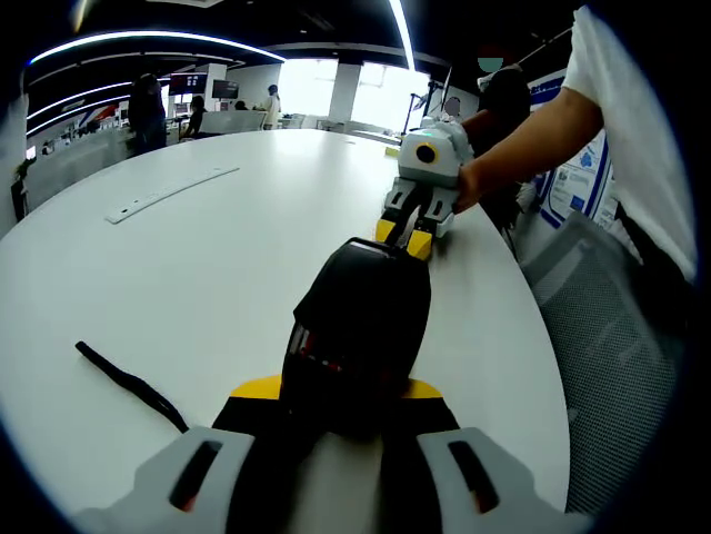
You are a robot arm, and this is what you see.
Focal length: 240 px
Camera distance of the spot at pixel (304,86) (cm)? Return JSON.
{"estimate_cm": 445.9}
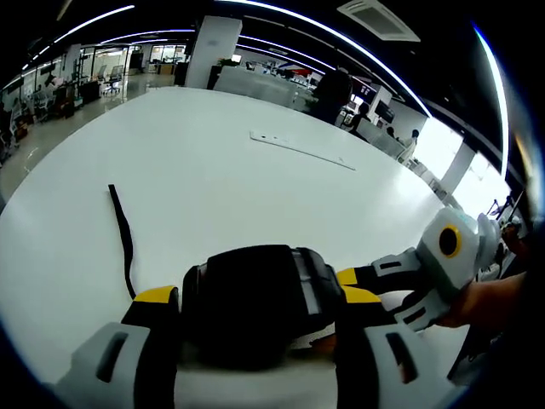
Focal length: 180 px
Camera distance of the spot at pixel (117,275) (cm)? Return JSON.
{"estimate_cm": 10.4}
